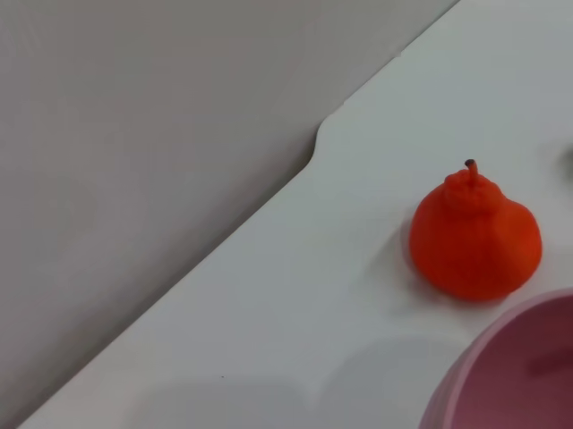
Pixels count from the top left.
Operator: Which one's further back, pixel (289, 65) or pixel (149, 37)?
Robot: Pixel (289, 65).
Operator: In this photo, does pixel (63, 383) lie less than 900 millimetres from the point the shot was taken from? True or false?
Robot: True.
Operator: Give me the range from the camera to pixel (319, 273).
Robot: Approx. 391 millimetres.
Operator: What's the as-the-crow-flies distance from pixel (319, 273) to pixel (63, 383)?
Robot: Approx. 200 millimetres.
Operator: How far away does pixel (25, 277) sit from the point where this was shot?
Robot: Approx. 321 millimetres.
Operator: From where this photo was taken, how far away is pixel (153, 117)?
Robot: Approx. 334 millimetres.
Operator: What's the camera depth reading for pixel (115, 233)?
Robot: Approx. 360 millimetres.
